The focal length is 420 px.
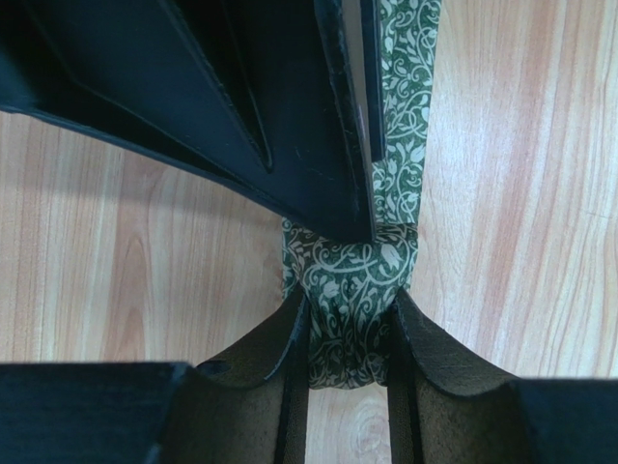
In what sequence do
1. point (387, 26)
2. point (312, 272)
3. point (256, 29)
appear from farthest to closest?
point (387, 26)
point (312, 272)
point (256, 29)

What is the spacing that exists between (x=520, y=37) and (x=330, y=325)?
0.125m

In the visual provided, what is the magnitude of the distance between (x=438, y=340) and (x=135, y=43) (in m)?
0.082

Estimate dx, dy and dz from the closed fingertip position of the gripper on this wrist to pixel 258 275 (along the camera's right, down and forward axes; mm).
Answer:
(-35, -3, 13)

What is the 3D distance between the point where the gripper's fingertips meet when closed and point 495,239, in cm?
5.8

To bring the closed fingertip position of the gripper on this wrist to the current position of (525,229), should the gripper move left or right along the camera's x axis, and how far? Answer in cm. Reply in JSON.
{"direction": "right", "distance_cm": 6.7}

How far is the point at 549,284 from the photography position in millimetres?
150

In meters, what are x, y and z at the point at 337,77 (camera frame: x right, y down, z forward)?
(0.005, -0.028, 0.075)

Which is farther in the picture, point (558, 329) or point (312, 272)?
point (558, 329)

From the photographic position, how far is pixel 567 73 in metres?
0.145

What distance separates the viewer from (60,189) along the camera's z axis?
167 millimetres

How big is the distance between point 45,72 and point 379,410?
5.80 inches

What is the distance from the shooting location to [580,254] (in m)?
0.148

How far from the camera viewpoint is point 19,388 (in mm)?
35

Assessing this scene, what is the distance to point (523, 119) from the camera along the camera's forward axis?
14.8 centimetres

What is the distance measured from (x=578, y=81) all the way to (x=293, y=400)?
0.151 metres

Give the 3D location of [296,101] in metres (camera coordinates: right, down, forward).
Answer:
(-0.002, -0.025, 0.080)

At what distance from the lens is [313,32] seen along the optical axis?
0.069m

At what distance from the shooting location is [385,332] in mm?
123

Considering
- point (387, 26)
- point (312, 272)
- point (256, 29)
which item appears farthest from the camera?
point (387, 26)

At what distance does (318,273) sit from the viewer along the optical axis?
12.4 cm

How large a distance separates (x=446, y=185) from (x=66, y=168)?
5.61 inches

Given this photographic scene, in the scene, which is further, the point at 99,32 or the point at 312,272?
the point at 312,272

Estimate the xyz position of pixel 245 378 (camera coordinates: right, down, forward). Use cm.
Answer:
(-1.0, 2.4, 6.8)

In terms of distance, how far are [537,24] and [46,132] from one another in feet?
0.612

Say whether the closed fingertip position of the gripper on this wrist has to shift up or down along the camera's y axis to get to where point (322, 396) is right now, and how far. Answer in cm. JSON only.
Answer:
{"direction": "down", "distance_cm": 4.4}
